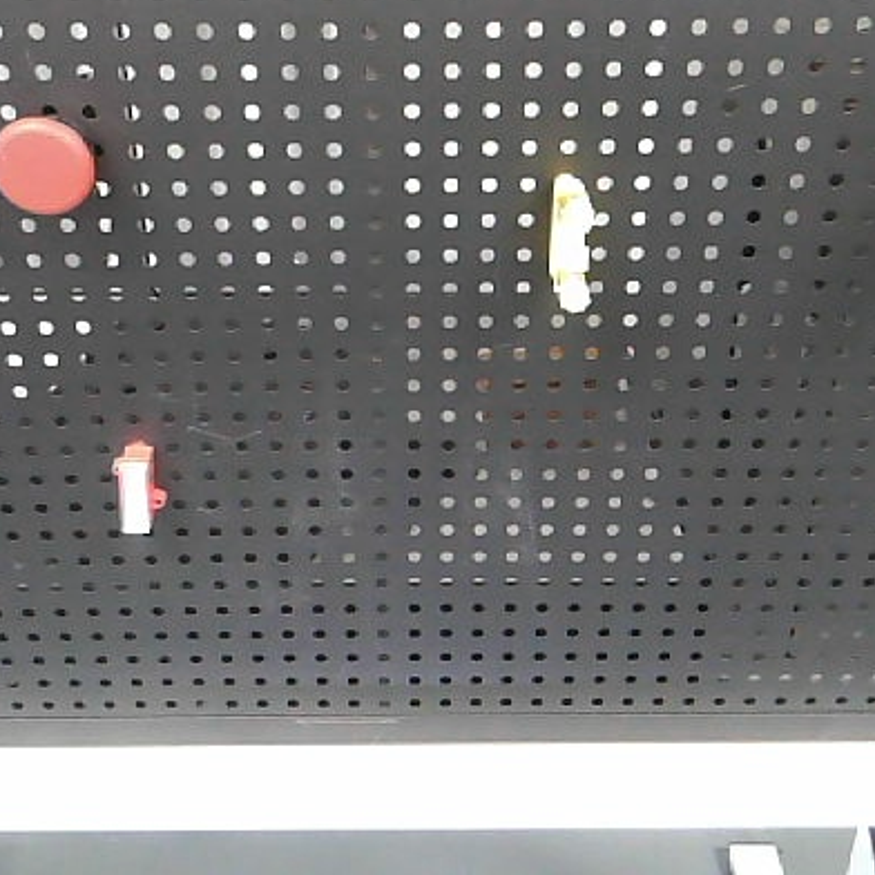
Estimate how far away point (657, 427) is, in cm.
49.9
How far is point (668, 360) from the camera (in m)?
0.48
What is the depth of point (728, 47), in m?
0.43
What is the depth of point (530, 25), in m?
0.42
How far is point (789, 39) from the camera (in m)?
0.43
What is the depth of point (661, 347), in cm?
48.1
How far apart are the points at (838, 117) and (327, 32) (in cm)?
20.7
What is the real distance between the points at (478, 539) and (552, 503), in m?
0.04
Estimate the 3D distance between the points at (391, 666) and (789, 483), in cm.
21.7
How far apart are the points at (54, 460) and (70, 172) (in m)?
0.15
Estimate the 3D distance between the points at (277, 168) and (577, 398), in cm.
16.7
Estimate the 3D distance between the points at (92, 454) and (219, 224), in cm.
13.1
